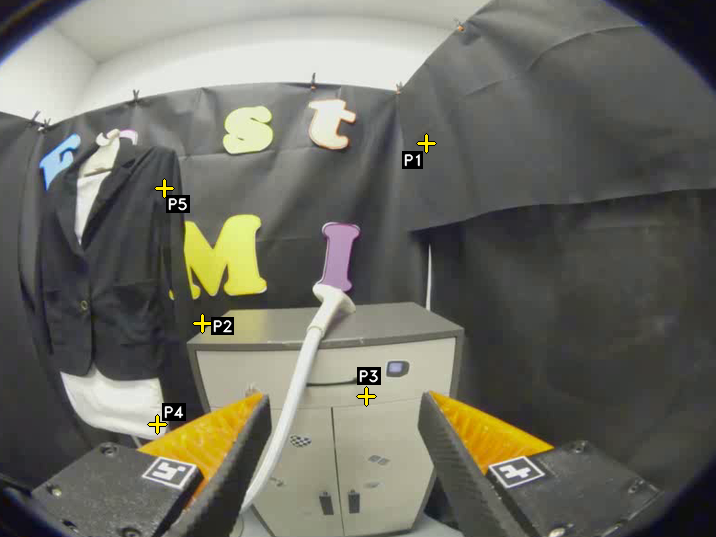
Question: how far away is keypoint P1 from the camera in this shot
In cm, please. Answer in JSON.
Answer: {"result_cm": 92.4}

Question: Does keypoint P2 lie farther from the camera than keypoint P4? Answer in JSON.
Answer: {"result": true}

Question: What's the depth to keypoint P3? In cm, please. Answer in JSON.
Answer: {"result_cm": 52.7}

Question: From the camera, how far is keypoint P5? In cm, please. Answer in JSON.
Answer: {"result_cm": 57.5}

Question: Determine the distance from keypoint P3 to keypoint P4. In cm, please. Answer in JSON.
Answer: {"result_cm": 48.6}

